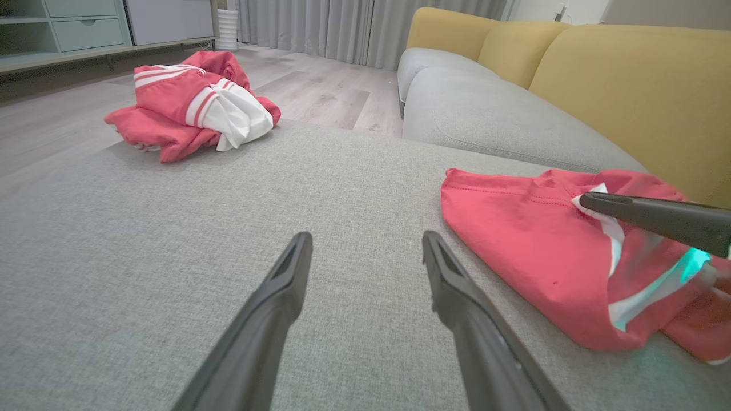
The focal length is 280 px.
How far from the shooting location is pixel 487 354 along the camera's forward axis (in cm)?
6.4

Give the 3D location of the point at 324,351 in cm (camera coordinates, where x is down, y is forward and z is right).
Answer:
(7.3, 15.1, -2.2)

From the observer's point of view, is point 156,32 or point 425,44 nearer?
point 156,32

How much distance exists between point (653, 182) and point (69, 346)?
1.342 feet

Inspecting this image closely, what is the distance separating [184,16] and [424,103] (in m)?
2.182

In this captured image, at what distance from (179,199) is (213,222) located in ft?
0.150

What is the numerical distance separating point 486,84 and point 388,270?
110.3 cm

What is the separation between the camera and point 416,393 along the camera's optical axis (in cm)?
14.2

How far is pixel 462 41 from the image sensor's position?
238.9 cm

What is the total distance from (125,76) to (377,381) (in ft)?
7.698

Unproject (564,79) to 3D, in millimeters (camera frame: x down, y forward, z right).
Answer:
(-591, 1155, 844)

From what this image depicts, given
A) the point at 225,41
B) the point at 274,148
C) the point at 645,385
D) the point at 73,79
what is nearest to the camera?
the point at 645,385

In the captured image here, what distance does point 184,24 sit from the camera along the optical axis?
200.8cm

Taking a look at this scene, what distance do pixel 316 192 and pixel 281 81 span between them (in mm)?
2172

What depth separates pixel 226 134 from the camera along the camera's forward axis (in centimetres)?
29.5

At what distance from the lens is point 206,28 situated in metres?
2.260

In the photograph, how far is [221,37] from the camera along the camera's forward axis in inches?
102.22

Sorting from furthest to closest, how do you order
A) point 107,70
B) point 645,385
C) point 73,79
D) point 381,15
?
point 381,15 → point 107,70 → point 73,79 → point 645,385

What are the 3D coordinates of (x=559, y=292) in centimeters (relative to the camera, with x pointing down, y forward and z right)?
(4.5, 16.4, 11.6)

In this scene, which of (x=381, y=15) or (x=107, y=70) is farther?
(x=381, y=15)

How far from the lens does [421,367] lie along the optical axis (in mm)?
151

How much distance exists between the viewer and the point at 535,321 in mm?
179

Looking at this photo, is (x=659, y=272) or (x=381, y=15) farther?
(x=381, y=15)
